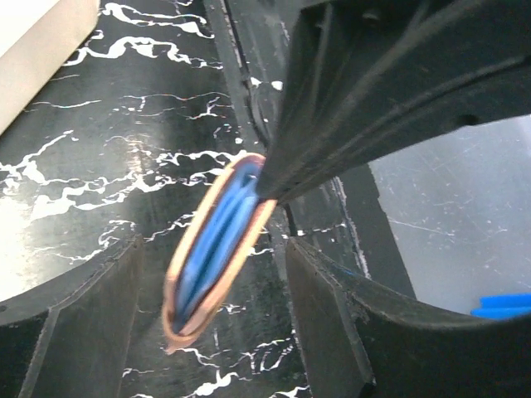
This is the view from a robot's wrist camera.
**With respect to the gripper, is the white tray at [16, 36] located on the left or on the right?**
Left

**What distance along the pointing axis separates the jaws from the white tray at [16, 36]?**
142 mm

